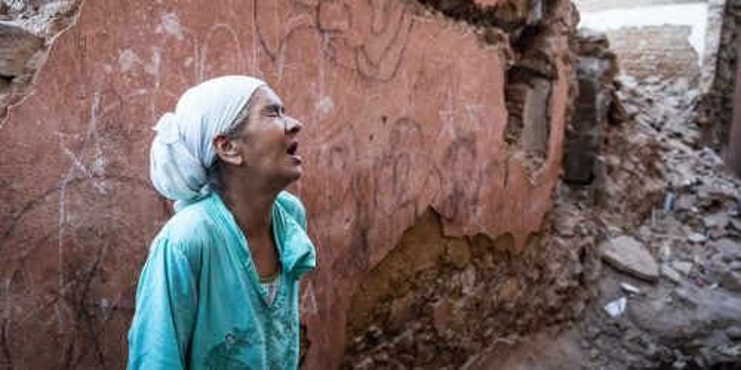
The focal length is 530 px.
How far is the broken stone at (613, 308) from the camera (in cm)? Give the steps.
Edges: (605, 311), (626, 297)
Physical size ≈ 22.6 cm
Size in pixels = √((626 - 605)² + (311 - 297)²) = 25 px
Depth = focal length · physical size / size in pixels = 530 · 22.6 / 25 = 479.1 cm
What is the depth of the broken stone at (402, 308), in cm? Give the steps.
Edges: (407, 293), (398, 329)
Physical size ≈ 21.3 cm
Size in pixels = √((407 - 398)² + (329 - 293)²) = 37 px
Depth = focal length · physical size / size in pixels = 530 · 21.3 / 37 = 305.1 cm
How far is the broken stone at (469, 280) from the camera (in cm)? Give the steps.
Edges: (469, 265), (468, 293)
Physical size ≈ 19.0 cm
Size in pixels = √((469 - 468)² + (293 - 265)²) = 28 px
Depth = focal length · physical size / size in pixels = 530 · 19.0 / 28 = 359.6 cm
